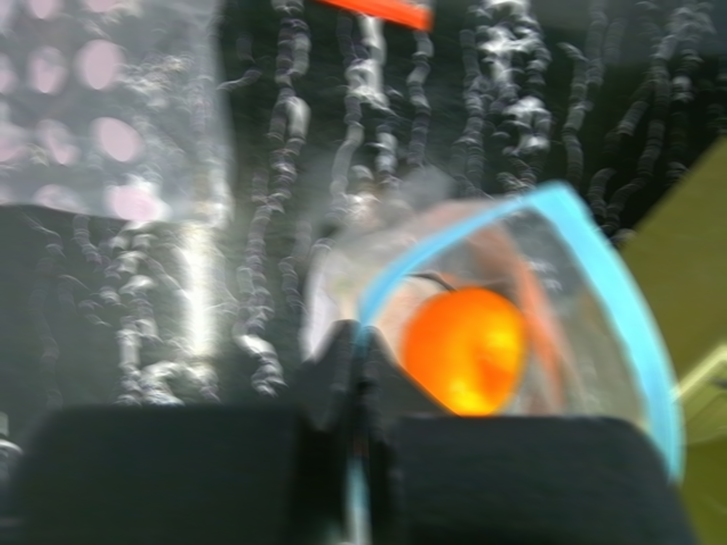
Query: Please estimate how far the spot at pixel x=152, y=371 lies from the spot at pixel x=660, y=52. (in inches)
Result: Around 19.3 inches.
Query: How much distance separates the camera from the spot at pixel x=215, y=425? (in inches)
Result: Roughly 1.3 inches.
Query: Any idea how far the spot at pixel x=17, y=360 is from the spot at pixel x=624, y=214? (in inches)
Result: My estimate is 20.6 inches.
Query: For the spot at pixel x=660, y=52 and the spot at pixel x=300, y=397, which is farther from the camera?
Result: My answer is the spot at pixel x=660, y=52.
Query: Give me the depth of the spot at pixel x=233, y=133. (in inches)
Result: 12.7 inches or so.
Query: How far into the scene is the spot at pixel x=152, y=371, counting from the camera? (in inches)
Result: The depth is 14.5 inches.
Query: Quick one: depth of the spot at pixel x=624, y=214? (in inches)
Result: That's 15.4 inches.
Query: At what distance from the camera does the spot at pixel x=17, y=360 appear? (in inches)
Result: About 13.7 inches from the camera.
